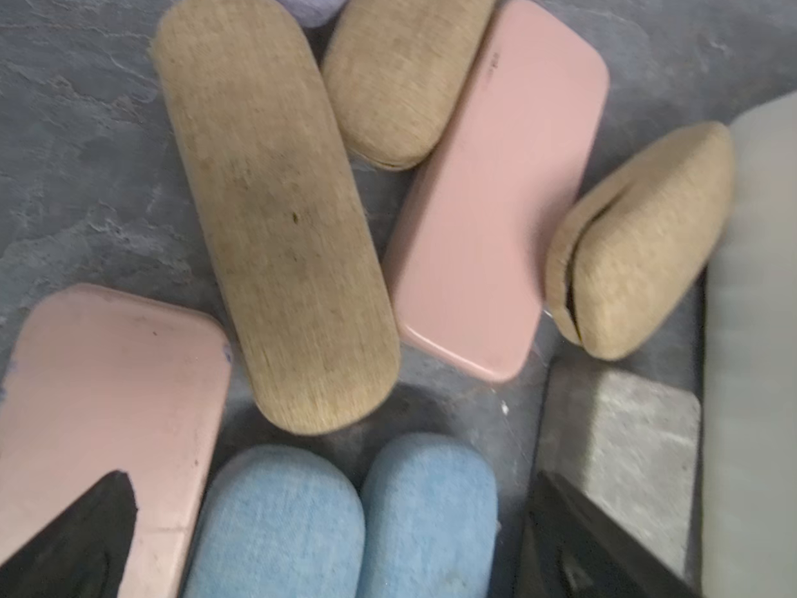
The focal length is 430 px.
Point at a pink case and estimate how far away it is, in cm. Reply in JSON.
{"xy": [495, 191], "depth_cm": 19.0}
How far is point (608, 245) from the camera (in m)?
0.168
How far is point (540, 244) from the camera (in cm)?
19.4
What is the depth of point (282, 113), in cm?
15.5
